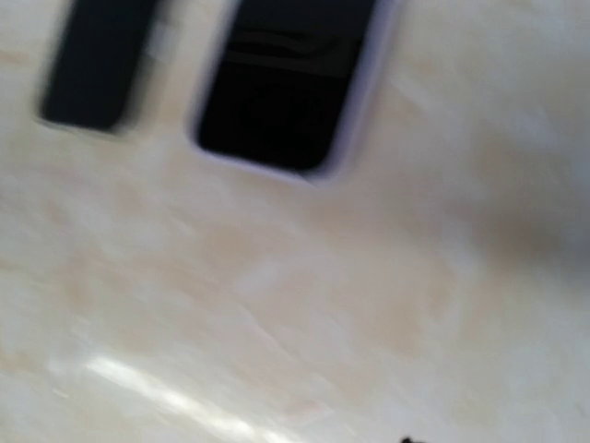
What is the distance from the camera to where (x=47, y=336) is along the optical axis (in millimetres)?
236

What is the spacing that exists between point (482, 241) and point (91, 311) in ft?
0.618

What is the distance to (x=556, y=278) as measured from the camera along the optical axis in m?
0.169

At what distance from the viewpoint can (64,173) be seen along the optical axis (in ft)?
0.776

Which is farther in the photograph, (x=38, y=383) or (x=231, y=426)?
(x=38, y=383)

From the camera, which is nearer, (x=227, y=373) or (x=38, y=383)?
(x=227, y=373)

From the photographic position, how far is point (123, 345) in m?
0.222

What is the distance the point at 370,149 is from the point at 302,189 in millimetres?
33

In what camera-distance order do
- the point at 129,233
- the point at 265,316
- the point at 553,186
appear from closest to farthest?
the point at 553,186
the point at 265,316
the point at 129,233

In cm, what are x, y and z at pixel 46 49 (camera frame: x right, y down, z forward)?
(-14.2, -10.0, 24.6)

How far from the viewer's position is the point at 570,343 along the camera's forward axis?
16.6 centimetres

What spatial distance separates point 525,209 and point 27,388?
0.272 meters

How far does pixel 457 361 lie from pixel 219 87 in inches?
6.11

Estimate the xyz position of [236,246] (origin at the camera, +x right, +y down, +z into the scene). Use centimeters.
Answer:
(-2.4, 1.1, 20.7)

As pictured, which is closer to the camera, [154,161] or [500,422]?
[500,422]

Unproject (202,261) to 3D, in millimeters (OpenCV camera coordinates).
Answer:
(-40, 18, 211)

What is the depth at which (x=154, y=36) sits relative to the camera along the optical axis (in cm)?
22.2

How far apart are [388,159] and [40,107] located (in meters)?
0.194

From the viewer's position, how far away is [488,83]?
0.179 metres

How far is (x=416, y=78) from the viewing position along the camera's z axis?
0.188 metres

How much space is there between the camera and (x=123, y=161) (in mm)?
226

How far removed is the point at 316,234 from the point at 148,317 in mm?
91

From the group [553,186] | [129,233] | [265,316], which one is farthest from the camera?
[129,233]
